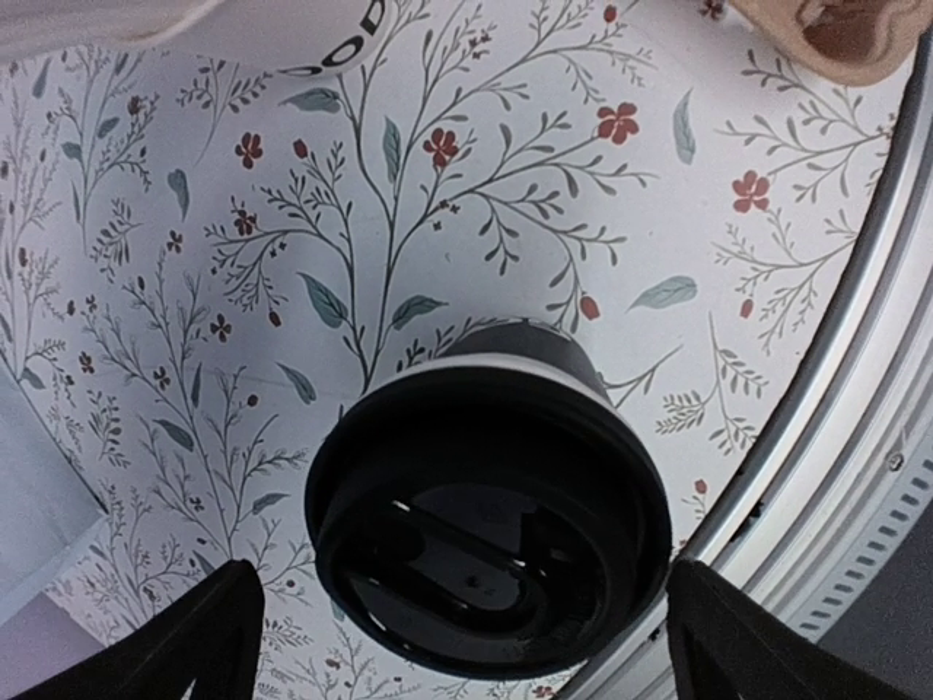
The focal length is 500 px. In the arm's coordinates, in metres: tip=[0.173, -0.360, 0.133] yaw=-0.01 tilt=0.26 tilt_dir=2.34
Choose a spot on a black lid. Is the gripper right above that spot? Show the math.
Black lid: pixel (490, 521)
Going straight down, the gripper lands at: (466, 586)
Error right in the image ≈ 0.005 m
Error up in the image ≈ 0.019 m
Image right, in the arm's axes = (cos(yaw), sin(yaw)) = (cos(-0.01), sin(-0.01)) = (1.000, -0.010)
Image up, in the arm's axes = (-sin(yaw), cos(yaw)) = (0.010, 1.000)
Move = error right · image right + error up · image up = 0.005 · (1.000, -0.010) + 0.019 · (0.010, 1.000) = (0.005, 0.019) m
Target = tip + move = (0.173, -0.360) + (0.005, 0.019) = (0.178, -0.341) m
Length of the move = √(0.005² + 0.019²) = 0.01965 m
Lined up (within 0.02 m)? 0.01965 < 0.02, so yes
